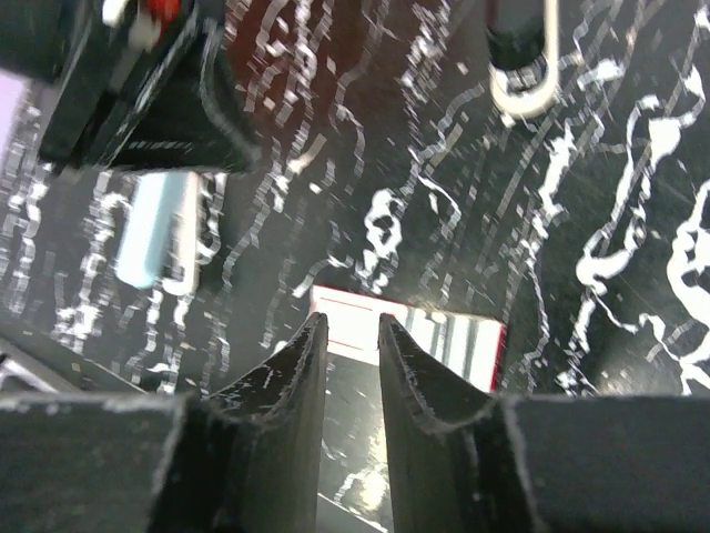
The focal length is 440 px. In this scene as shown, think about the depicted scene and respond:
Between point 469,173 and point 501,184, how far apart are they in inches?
0.83

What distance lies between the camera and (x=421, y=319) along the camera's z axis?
25.7 centimetres

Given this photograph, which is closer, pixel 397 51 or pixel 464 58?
pixel 464 58

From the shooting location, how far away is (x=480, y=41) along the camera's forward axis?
0.273 metres

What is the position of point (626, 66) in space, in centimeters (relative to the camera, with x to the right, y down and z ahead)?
(14.5, -11.1, 23.3)

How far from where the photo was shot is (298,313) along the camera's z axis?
0.306 metres

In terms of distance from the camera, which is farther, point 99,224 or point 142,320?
point 99,224

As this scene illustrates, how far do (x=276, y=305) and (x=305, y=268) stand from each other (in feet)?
0.117

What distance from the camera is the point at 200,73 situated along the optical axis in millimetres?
152

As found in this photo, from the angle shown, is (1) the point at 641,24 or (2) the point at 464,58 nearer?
(1) the point at 641,24

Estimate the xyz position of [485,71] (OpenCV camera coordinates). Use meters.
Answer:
(0.079, -0.124, 0.269)

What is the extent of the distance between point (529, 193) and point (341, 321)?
0.136 metres

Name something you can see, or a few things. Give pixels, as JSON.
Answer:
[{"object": "red-and-white box", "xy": [416, 333]}]

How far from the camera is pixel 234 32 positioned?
379 mm

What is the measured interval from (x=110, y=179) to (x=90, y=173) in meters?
0.037

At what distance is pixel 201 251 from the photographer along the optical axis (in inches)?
14.09

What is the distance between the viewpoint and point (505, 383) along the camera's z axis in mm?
238

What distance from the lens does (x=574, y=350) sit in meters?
0.225
